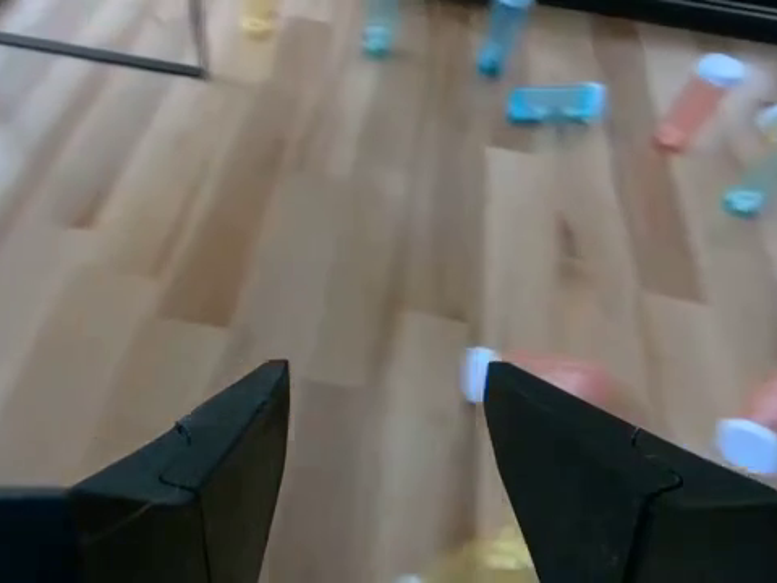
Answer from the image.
jaw alignment to the pink bottle at pixel 719,75: Right: 0.221 metres, up: 0.074 metres
Euclidean distance to the blue bottle at pixel 502,31 from fingertips: 0.357 metres
the pink bottle at pixel 719,75 along-axis offset from the jaw tips: 0.258 metres
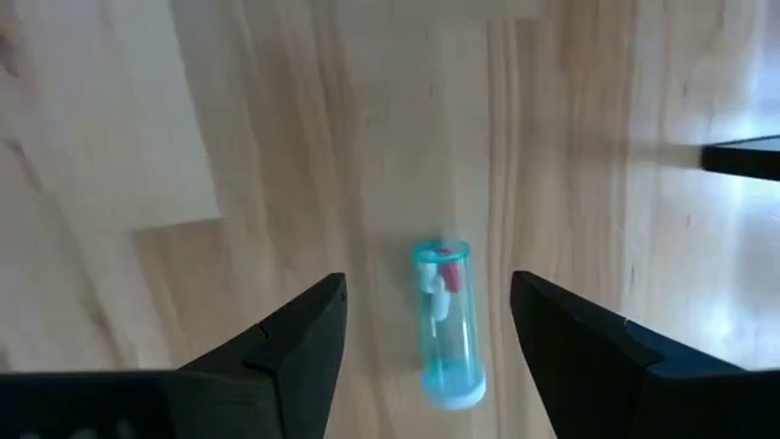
jaw alignment to the blue bottle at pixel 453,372: Right: 0.014 metres, down: 0.067 metres
the blue bottle along-axis offset from the jaw tips: 0.042 metres
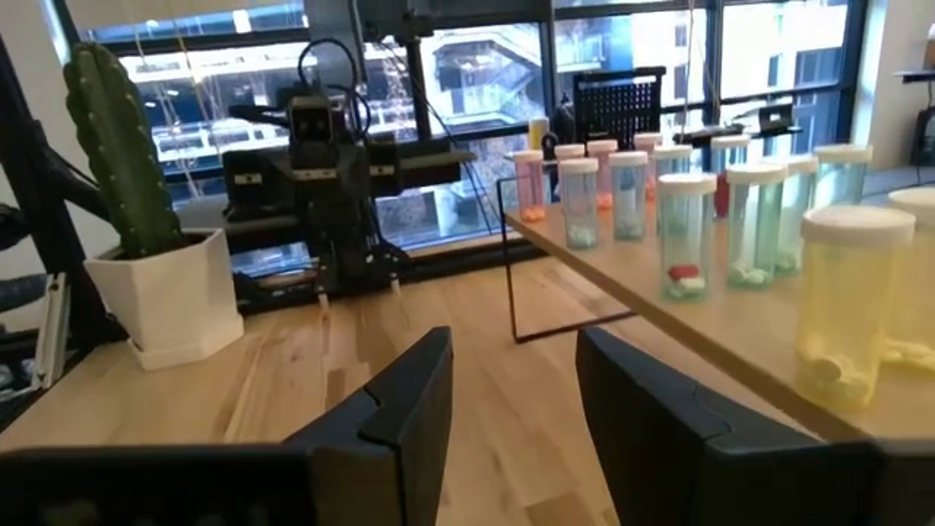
jaw alignment to the white round cap at pixel 849,225: Right: 0.097 metres, up: 0.018 metres
the white round cap at pixel 849,225 along-axis offset from the jaw tips: 0.035 metres
